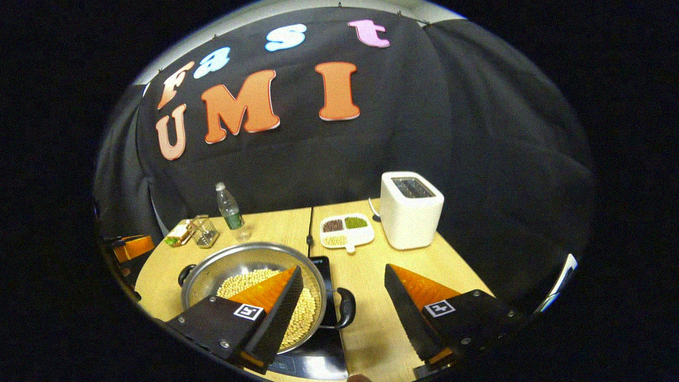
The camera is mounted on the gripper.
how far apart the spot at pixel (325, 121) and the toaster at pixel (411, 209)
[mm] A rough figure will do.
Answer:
518 mm.
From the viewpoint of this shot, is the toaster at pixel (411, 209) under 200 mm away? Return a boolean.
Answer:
False
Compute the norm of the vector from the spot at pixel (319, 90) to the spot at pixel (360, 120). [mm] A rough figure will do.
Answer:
233 mm.
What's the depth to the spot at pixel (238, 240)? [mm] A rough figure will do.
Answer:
520 mm.
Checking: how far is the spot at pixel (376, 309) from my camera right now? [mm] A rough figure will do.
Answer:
288 mm.
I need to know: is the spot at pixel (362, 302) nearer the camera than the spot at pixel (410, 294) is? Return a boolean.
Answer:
False
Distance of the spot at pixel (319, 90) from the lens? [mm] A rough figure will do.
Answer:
568 mm.
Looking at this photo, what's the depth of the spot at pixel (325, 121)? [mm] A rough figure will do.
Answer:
641 mm.
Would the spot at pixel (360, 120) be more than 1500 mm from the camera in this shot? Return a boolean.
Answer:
False
